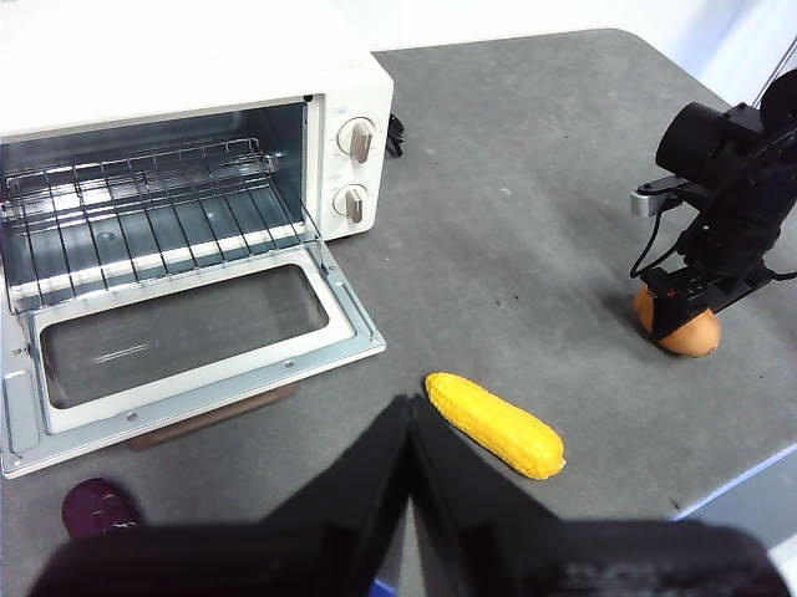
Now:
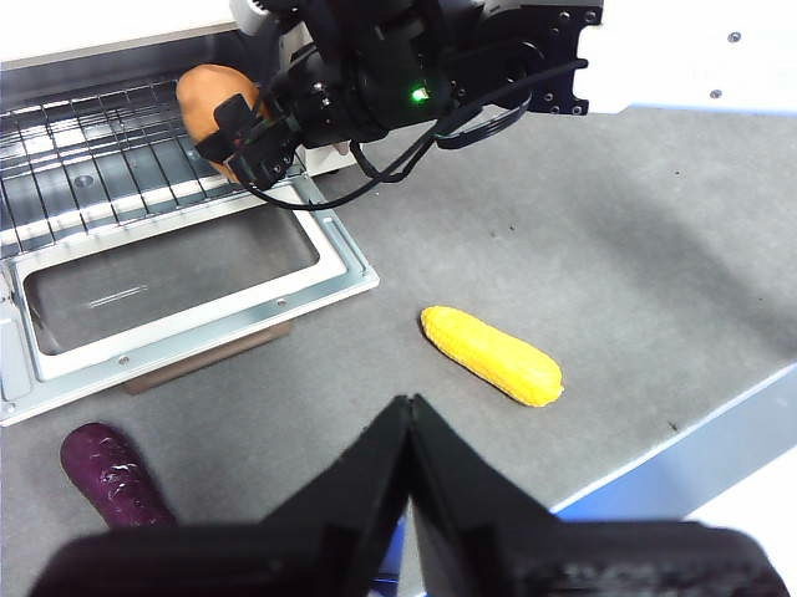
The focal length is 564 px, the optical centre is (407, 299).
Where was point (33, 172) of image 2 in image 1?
[58, 227]
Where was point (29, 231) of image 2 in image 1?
[50, 285]
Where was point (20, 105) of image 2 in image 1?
[51, 163]
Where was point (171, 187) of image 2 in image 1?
[190, 247]
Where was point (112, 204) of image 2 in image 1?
[133, 261]
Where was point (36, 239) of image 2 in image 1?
[56, 293]
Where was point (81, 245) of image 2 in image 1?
[99, 300]
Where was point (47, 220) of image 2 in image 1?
[69, 275]
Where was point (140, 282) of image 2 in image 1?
[151, 339]
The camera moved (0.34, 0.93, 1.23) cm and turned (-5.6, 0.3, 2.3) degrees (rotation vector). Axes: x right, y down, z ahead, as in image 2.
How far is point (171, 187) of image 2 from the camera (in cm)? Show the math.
In image 1: (190, 247)
Lens distortion: small
With the camera's turn undone = (190, 247) rotated by (5.6, -0.3, -2.3) degrees = (181, 200)
Shift in y = 200 − 187 = 13 px
Pixels from centre = 200 − 299 = -99 px
Depth = (focal length × move down − pixels from centre × move ahead) / shift = (564 × 0.93 − (-99) × 1.23) / 13 = (524.52 − (-121.77)) / 13 = 646.29 / 13 = 49.7 cm
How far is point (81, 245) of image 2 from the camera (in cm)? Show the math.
In image 1: (99, 300)
Lens distortion: small
With the camera's turn undone = (99, 300) rotated by (5.6, -0.3, -2.3) degrees = (93, 257)
Shift in x = 93 − 81 = 12 px
Pixels from centre = 93 − 407 = -314 px
Depth = (focal length × move right − pixels from centre × move ahead) / shift = (564 × 0.34 − (-314) × 1.23) / 12 = (191.76 − (-386.22)) / 12 = 577.98 / 12 = 48.2 cm
